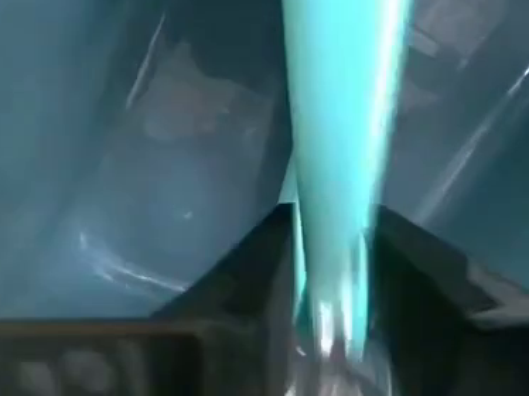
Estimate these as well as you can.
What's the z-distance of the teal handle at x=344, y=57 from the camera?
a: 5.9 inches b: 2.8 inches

b: 2.8 inches

